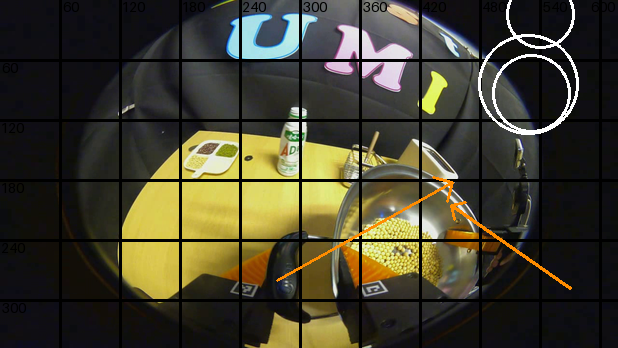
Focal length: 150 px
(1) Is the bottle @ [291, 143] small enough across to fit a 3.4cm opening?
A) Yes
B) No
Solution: B
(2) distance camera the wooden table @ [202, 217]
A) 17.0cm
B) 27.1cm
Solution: B
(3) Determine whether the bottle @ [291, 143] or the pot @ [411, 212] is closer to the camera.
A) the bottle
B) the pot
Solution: B
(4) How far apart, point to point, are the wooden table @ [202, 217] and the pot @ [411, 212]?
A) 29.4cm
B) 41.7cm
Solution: B
